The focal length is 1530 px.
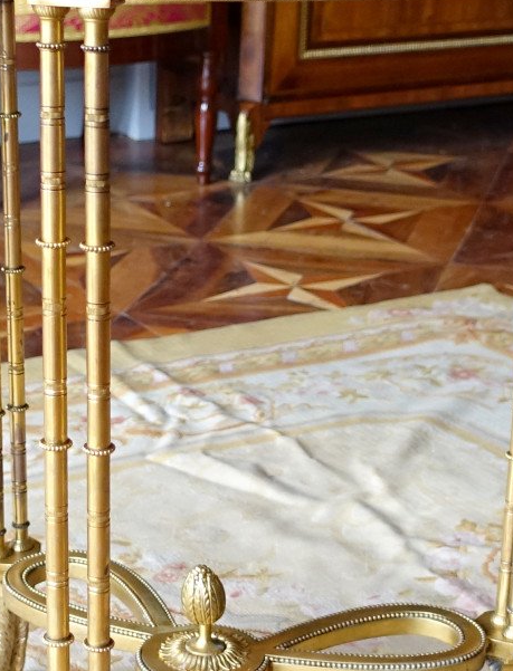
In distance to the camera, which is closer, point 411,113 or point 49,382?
point 49,382

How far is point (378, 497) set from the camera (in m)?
1.86

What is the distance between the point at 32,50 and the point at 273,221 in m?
0.57

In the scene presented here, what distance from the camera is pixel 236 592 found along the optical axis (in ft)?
5.27

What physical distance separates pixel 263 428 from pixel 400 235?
1019 millimetres

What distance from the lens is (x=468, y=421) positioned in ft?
6.86

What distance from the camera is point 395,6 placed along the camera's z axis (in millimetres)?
3410

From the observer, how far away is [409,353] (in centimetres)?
234

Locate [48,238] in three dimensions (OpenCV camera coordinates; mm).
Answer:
(-120, -56, 890)

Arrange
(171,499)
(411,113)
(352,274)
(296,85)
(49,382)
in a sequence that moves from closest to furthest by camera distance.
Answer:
1. (49,382)
2. (171,499)
3. (352,274)
4. (296,85)
5. (411,113)

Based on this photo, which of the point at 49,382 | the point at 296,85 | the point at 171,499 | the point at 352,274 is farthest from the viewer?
the point at 296,85

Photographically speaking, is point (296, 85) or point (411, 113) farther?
point (411, 113)

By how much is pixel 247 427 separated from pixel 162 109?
67.0 inches

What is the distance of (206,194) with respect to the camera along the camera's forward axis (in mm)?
3218

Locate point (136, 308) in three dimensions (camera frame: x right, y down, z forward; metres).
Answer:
(-0.20, -0.04, 2.53)

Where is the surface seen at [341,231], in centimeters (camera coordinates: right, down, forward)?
(16, -20, 300)

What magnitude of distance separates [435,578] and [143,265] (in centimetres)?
122

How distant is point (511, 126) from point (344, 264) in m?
1.32

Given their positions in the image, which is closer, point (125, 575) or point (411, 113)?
point (125, 575)

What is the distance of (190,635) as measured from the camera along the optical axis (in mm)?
1208

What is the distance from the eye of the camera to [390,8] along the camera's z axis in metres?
3.40

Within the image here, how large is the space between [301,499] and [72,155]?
5.46 feet

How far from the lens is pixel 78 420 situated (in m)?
2.03
